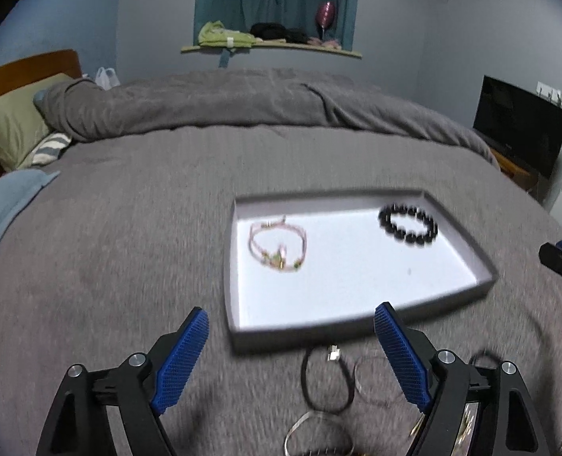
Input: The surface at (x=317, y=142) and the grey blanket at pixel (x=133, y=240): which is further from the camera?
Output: the surface at (x=317, y=142)
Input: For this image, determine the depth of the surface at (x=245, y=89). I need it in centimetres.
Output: about 70.5 cm
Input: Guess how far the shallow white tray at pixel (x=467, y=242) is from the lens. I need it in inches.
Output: about 10.0 in
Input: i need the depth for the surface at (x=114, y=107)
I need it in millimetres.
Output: about 656 mm
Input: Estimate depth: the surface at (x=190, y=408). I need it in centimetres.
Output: about 13.5 cm
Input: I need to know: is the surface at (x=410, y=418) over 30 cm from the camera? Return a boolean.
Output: false
